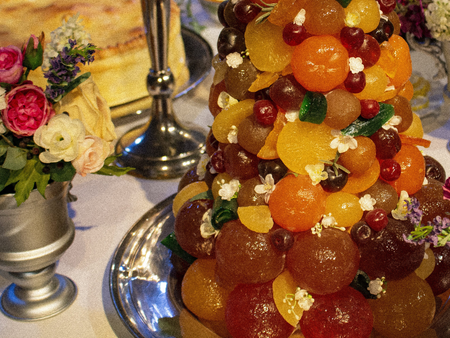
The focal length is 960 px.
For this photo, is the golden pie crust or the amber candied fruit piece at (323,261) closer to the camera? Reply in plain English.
Comparing the golden pie crust and the amber candied fruit piece at (323,261), the smaller distance from the camera belongs to the amber candied fruit piece.

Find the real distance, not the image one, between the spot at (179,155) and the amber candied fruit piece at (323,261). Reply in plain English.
Straight-line distance, the spot at (179,155) to the amber candied fruit piece at (323,261): 357 millimetres.

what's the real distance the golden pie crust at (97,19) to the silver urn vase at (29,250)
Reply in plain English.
The vector from the golden pie crust at (97,19) to the silver urn vase at (29,250) has a length of 457 millimetres.

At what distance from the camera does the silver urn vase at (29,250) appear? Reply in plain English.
The estimated depth of the silver urn vase at (29,250) from the camera is 869 millimetres.

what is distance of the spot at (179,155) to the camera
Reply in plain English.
Measured from the camera, the spot at (179,155) is 1106 millimetres away.

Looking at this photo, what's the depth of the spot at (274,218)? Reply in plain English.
The spot at (274,218) has a depth from the camera of 813 millimetres.

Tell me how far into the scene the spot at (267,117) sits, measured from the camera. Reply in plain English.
The distance from the camera to the spot at (267,117) is 808 millimetres.

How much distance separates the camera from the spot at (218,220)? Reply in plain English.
The spot at (218,220) lies at roughly 833 millimetres from the camera.

